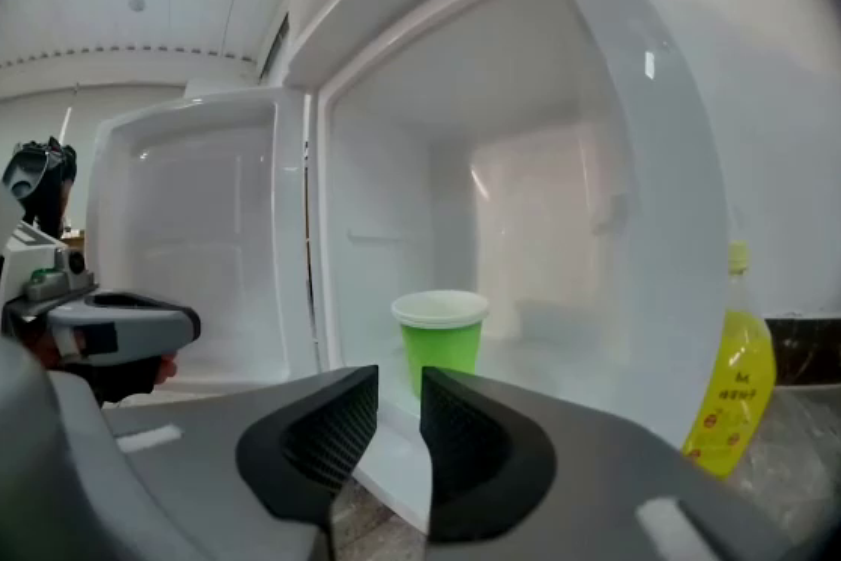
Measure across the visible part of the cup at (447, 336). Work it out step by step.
Real size ~ 5.5 cm
Opposite edges: (406, 347), (479, 328)
Size in pixels = sqrt((479 - 406)**2 + (347 - 328)**2) = 75 px
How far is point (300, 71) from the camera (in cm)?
19.3
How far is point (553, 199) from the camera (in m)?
0.217
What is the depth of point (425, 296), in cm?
19.5
